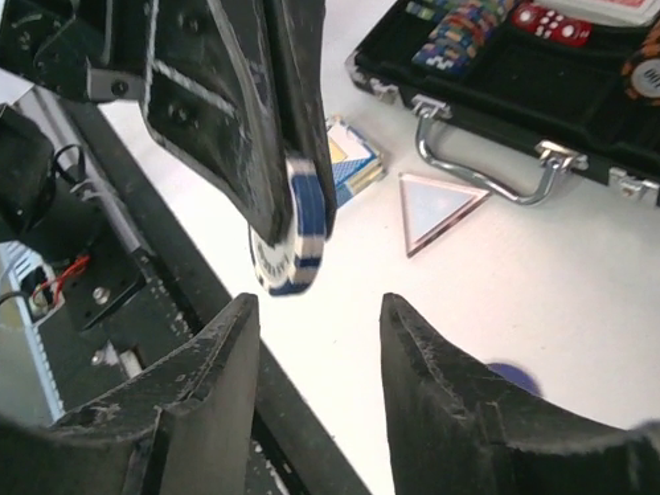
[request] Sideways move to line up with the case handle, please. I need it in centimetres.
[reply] 15 centimeters to the right
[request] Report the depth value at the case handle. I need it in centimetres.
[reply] 36 centimeters
